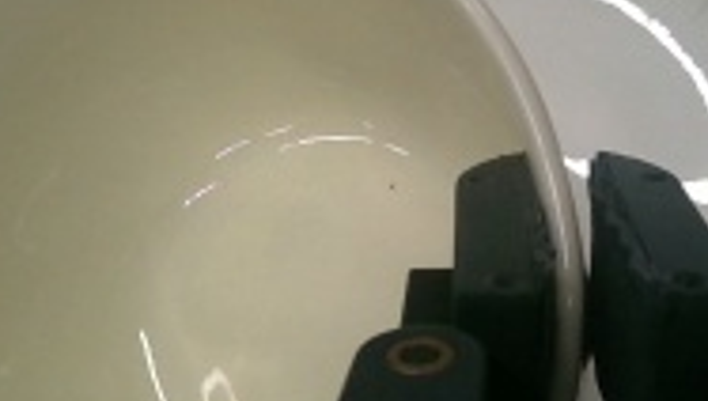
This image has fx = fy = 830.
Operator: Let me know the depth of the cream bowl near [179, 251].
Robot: about 17.4 cm
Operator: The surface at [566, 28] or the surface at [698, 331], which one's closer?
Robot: the surface at [698, 331]
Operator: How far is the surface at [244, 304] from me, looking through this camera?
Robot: about 17.2 cm
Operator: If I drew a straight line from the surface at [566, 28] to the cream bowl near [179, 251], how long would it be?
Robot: about 9.0 cm
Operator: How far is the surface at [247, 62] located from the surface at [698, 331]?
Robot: about 10.4 cm
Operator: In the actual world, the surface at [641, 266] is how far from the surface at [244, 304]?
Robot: about 10.8 cm
